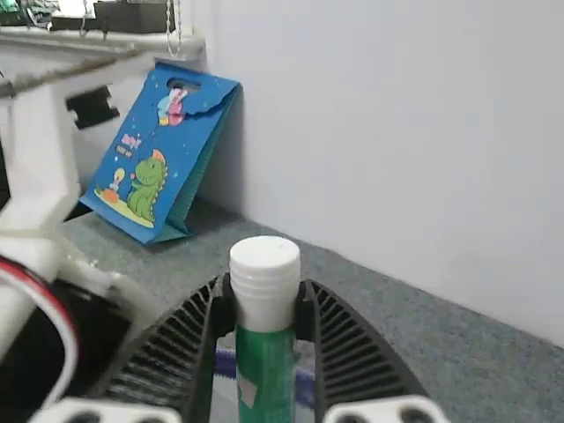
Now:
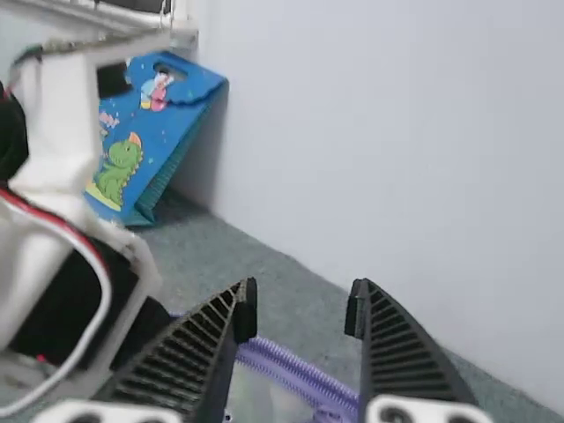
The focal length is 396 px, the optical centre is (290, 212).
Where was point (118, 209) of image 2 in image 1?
[151, 225]
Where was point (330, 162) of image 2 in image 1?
[353, 148]
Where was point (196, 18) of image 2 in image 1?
[200, 29]
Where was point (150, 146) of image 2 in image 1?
[173, 161]
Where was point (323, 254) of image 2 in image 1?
[360, 243]
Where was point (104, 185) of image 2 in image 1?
[135, 204]
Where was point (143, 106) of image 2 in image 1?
[161, 122]
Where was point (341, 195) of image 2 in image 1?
[369, 179]
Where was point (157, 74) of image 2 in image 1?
[171, 90]
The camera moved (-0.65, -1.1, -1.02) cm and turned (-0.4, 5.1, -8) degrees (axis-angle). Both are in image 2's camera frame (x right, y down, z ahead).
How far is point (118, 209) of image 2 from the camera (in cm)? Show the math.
Match in image 1: (151, 225)
Lens distortion: small
With the camera's turn undone = (151, 225) rotated by (0.4, -5.1, 8) degrees = (110, 200)
Shift in y = 200 - 209 = -9 px, too small to triangulate
Depth ~ 55.9 cm
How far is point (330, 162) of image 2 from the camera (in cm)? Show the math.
Match in image 1: (353, 148)
Lens distortion: small
With the camera's turn undone = (353, 148) rotated by (0.4, -5.1, 8) degrees = (326, 153)
Shift in y = 153 - 162 = -9 px, too small to triangulate
Depth ~ 52.2 cm
